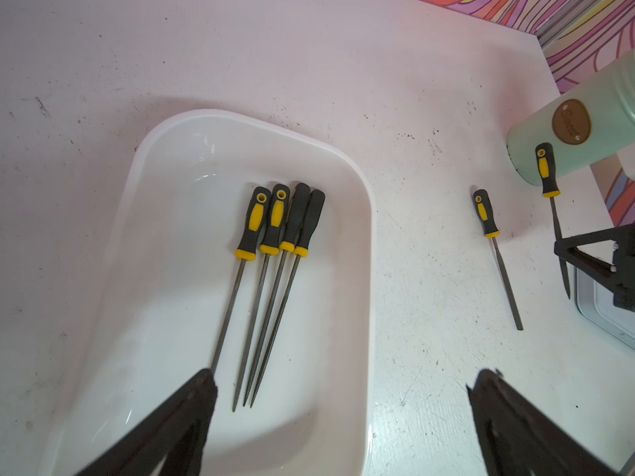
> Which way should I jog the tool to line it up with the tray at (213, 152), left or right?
From what I can see, left.
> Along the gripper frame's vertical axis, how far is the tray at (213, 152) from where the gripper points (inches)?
The gripper's vertical error to the tray at (213, 152), expressed in its own frame, is 1.8 in up.
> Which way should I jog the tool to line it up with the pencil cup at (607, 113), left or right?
From what I can see, right.
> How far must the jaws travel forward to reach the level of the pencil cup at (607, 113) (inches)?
About 11.3 in.
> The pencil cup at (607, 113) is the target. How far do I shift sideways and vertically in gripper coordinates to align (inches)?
It's 12.7 in to the right and 2.6 in up in the gripper's frame.
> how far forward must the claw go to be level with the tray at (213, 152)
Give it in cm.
15.9 cm along the approach axis.
